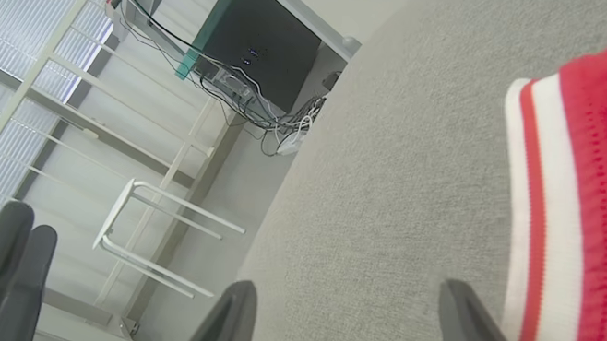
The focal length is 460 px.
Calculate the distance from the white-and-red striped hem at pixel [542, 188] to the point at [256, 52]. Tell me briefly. About 196.8 cm.
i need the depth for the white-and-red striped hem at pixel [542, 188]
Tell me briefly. That's 10.5 cm.
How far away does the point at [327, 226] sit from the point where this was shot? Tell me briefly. 31.5 cm from the camera.
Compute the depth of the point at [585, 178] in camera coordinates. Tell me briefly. Close to 9.8 cm.
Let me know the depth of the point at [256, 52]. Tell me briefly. It's about 199.8 cm away.
